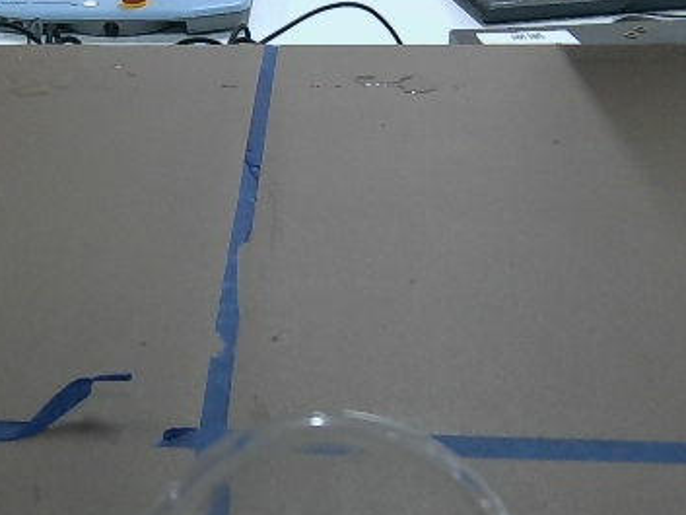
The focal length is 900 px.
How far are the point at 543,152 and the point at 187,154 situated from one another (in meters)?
0.203

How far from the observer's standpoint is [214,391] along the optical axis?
0.347m

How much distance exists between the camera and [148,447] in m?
0.321

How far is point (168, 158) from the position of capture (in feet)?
1.659

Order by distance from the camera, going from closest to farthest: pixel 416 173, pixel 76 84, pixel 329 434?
pixel 329 434, pixel 416 173, pixel 76 84

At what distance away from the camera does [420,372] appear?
0.362 m

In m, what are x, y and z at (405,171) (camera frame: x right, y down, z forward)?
(0.034, -0.047, 0.501)

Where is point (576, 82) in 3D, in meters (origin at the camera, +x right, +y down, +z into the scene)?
(0.153, -0.116, 0.611)

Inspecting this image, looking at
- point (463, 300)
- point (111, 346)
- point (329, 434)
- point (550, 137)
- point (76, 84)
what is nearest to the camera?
point (329, 434)

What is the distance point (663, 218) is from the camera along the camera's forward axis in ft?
1.533

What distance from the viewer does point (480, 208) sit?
0.469m

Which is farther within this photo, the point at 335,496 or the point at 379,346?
the point at 379,346

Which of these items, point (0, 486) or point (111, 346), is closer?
point (0, 486)

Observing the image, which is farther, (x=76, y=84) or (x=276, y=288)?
(x=76, y=84)

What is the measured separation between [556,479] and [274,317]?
0.430 ft

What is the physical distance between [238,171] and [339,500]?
22.9 cm

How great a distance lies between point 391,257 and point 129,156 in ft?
0.572

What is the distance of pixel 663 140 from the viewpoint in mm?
541

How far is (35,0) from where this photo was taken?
0.970 m

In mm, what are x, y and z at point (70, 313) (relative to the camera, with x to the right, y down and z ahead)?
(-118, 25, 382)

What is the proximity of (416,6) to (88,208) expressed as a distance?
0.689 metres

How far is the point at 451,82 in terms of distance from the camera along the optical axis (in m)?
0.607

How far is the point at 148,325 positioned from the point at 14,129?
0.728 feet
